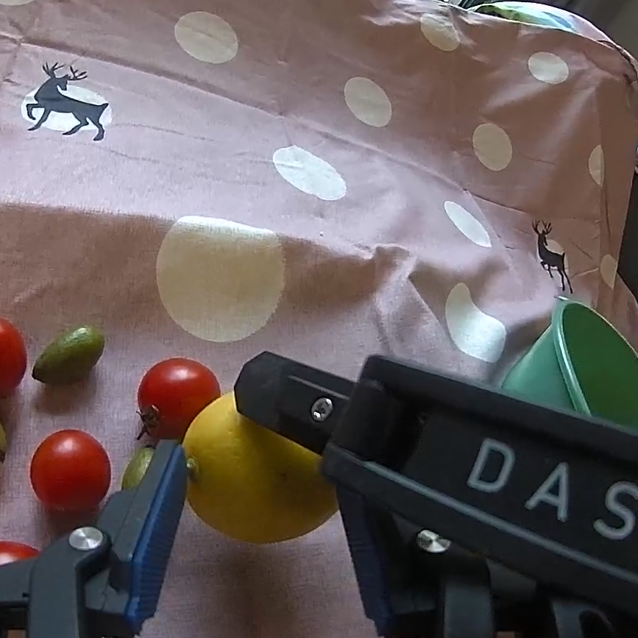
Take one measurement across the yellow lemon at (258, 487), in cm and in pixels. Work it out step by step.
Physical size ≈ 4.6 cm
Opposite edges: (186, 434), (315, 528)
Apparent size = √((315 − 186)² + (528 − 434)²) = 160 px
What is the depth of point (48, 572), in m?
0.065
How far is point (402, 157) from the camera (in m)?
0.445
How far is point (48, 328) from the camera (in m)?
0.169
